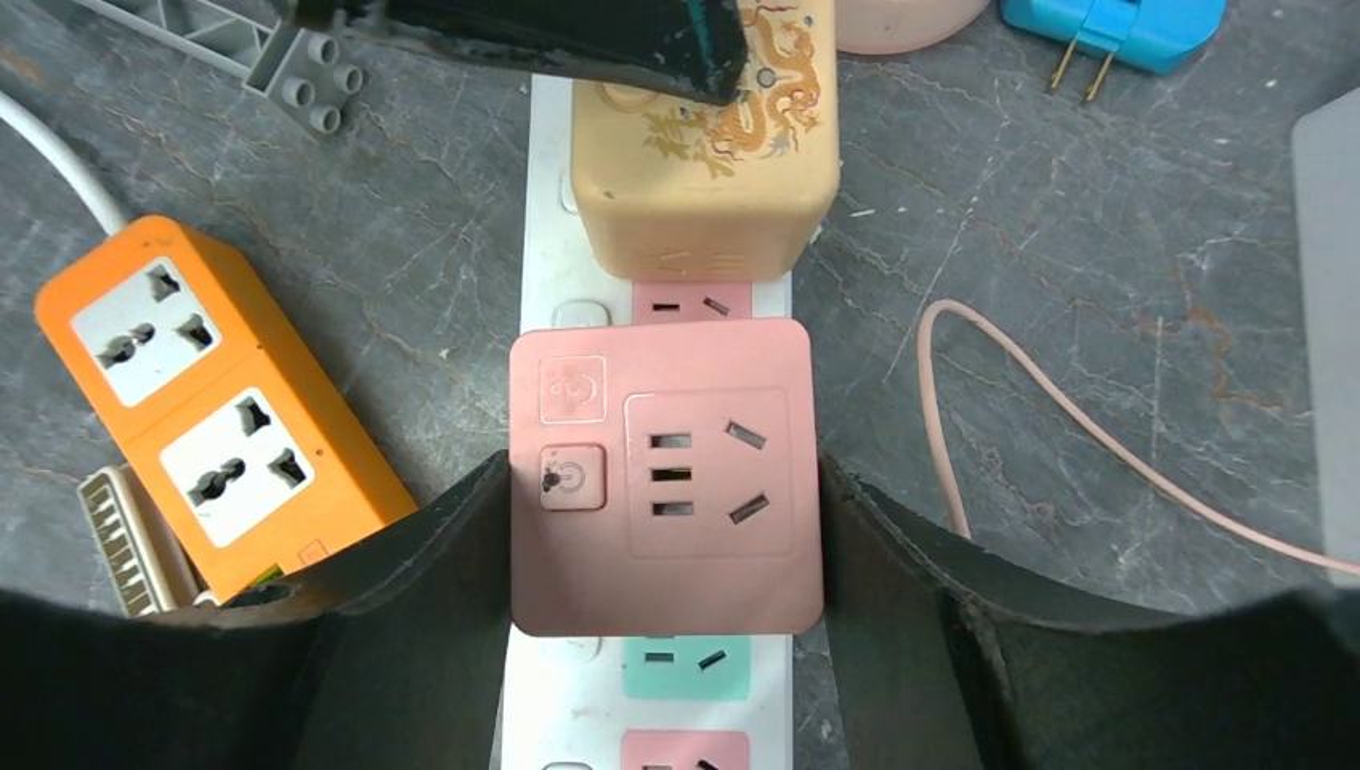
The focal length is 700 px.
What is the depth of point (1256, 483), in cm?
21.8
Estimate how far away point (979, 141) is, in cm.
23.4
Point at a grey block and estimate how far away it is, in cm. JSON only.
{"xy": [291, 64], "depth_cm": 21.0}
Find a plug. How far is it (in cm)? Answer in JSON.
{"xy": [1145, 32], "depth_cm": 21.9}
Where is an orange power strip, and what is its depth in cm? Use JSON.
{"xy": [271, 482], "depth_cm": 19.3}
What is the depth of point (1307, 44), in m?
0.24
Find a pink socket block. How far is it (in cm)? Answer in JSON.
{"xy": [667, 405], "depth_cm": 13.2}
